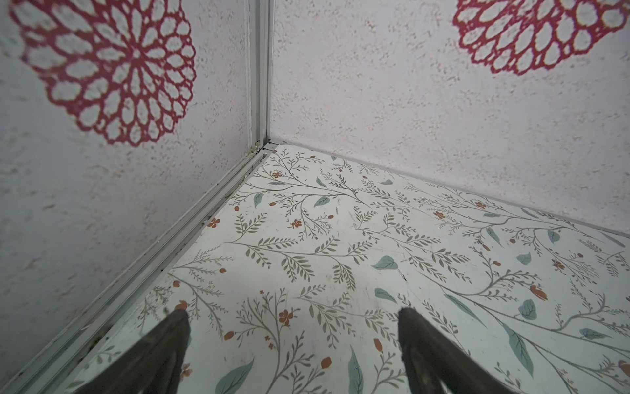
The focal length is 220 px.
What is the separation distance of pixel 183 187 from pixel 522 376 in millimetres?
428

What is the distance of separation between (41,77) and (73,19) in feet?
0.163

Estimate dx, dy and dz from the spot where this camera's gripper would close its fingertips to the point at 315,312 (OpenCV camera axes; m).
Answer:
(0.019, 0.055, 0.118)

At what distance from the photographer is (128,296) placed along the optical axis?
0.222 metres

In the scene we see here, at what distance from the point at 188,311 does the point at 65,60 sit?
21.7 centimetres

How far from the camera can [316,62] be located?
16.01 inches

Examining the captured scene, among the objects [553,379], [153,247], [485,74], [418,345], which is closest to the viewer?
[418,345]

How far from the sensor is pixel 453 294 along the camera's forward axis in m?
0.240

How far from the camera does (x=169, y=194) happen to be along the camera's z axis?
0.317 metres

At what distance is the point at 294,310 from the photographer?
212 millimetres

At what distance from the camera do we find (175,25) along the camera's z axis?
25.6 cm

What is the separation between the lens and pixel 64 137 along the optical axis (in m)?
0.187

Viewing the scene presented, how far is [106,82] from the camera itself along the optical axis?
0.673 ft

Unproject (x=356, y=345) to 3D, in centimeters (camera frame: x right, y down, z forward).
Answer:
(5.3, 12.5, 19.5)

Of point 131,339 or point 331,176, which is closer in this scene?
point 131,339

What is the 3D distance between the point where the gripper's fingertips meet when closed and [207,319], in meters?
0.142

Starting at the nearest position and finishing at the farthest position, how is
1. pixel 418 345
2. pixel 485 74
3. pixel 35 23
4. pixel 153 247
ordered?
pixel 418 345
pixel 35 23
pixel 153 247
pixel 485 74

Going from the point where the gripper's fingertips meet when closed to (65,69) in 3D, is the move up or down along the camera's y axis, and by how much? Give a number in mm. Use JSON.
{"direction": "up", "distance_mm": 145}

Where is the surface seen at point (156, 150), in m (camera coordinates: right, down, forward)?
(-0.176, -0.052, 0.277)

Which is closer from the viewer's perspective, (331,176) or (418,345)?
(418,345)

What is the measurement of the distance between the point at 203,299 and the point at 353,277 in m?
0.156

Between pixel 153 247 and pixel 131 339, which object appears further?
pixel 153 247

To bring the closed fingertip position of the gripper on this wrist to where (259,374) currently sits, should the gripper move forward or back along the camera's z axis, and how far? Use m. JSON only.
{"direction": "forward", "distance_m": 0.079}

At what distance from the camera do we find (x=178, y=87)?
284mm

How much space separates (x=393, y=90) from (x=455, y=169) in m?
0.186

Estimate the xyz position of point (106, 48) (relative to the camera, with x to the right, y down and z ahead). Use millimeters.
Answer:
(-170, -123, 198)

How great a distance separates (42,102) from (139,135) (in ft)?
0.280
